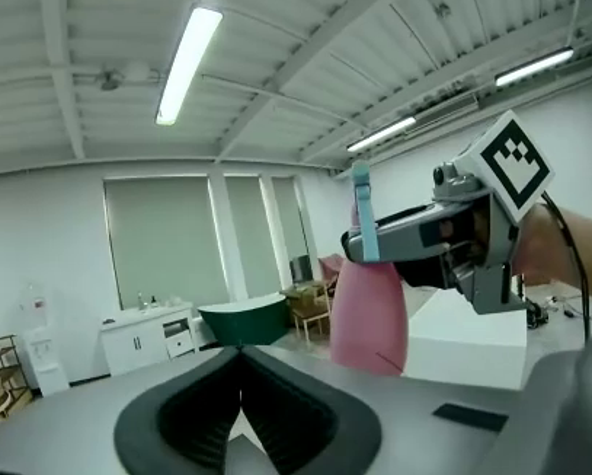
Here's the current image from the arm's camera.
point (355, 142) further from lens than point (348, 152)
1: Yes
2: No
2
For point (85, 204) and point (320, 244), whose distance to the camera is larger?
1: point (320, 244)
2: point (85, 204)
1
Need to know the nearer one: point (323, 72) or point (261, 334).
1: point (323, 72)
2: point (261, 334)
1
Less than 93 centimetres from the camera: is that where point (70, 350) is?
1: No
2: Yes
1
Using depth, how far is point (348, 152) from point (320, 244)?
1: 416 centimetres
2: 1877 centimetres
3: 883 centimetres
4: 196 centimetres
4
